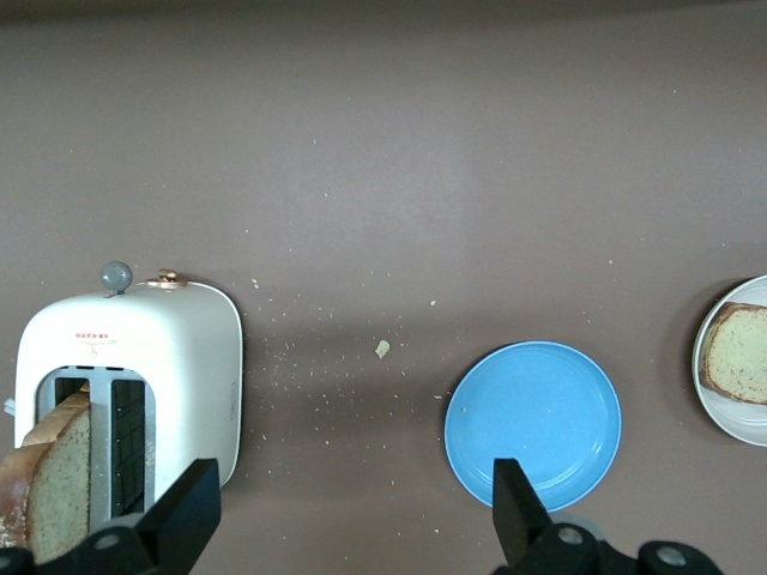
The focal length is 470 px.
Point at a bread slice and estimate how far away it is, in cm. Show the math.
Position in the image: (734, 370)
Edge pixels: (732, 303), (732, 398)
Size in pixels = 398 - 303 = 95 px
Physical size: about 10.7 cm
Depth = focal length * physical size / size in pixels = 470 * 10.7 / 95 = 52.9 cm
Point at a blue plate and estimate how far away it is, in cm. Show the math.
Position in the image: (536, 404)
Edge pixels: (447, 416), (620, 433)
Size in pixels = sqrt((620 - 447)^2 + (433 - 416)^2) = 174 px
Physical size: about 19.7 cm
Depth = focal length * physical size / size in pixels = 470 * 19.7 / 174 = 53.2 cm
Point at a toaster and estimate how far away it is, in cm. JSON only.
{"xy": [152, 347], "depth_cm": 34.7}
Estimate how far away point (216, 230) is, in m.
0.498
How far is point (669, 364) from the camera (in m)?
0.535
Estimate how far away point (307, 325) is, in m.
0.512
